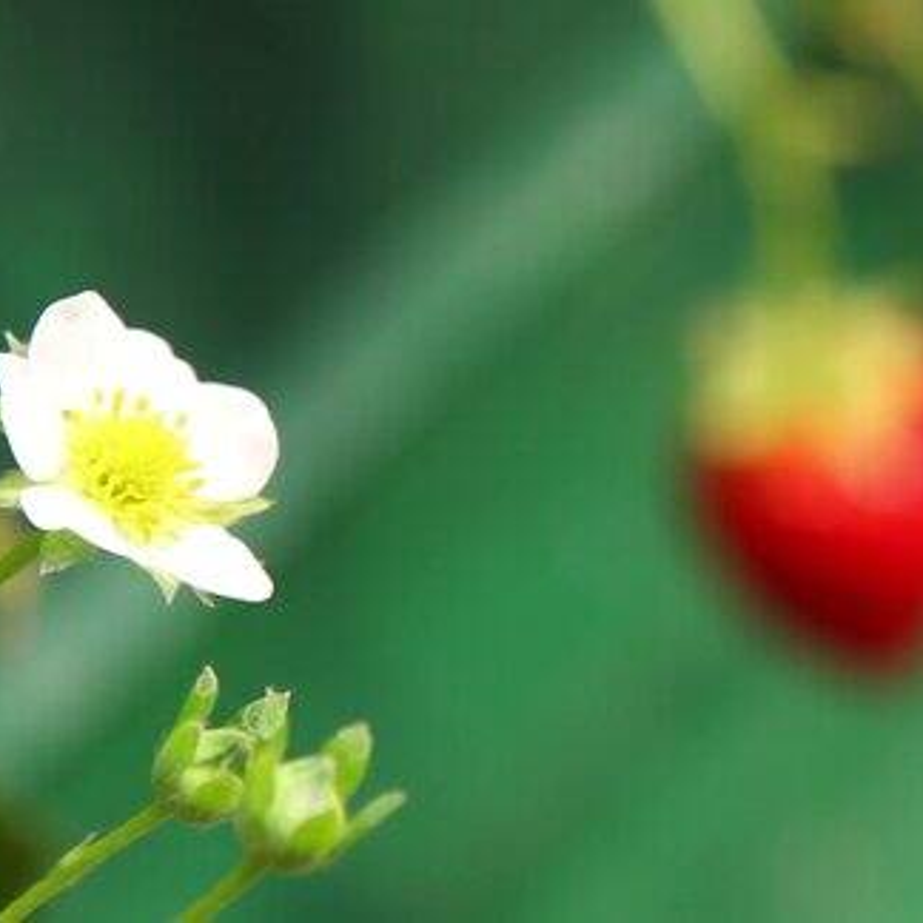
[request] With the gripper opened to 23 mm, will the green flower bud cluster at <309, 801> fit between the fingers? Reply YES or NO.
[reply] YES
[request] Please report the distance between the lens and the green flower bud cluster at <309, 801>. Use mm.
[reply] 325
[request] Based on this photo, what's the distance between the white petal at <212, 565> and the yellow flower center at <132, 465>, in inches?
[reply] 0.6
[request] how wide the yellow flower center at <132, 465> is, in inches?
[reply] 0.4
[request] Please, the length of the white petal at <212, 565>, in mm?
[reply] 10
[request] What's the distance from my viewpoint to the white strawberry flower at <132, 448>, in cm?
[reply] 32.6
